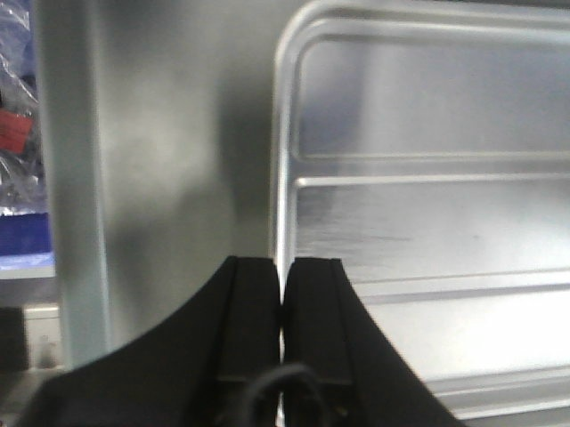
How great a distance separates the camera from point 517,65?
153 millimetres

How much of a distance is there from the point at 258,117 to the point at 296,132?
13mm

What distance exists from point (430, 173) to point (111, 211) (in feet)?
0.36

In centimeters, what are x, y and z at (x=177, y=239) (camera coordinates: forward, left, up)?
(14.9, 3.3, -1.5)

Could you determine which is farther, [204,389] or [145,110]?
[145,110]

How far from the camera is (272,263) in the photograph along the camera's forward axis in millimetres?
110

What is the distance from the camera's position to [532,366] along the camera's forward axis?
184mm

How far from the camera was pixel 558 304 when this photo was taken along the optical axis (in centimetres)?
18.0

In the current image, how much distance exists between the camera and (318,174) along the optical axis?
0.15m

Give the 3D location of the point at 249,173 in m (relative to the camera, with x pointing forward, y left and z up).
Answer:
(0.147, 0.008, 0.007)

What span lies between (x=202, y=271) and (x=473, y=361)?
4.58 inches

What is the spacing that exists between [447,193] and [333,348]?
0.10 meters

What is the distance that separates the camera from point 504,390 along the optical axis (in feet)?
0.60

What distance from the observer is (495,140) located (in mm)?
162

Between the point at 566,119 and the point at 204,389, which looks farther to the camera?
the point at 566,119

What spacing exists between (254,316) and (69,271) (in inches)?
3.09

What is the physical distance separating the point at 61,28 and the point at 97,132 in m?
0.03

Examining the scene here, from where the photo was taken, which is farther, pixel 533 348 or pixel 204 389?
pixel 533 348

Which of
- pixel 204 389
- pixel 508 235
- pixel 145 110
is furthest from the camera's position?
pixel 508 235

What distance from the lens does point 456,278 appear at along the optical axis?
170 mm

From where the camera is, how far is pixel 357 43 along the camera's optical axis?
5.68 inches

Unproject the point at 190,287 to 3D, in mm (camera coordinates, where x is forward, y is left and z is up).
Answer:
(154, 29, -33)

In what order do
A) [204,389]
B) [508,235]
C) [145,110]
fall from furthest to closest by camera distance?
1. [508,235]
2. [145,110]
3. [204,389]
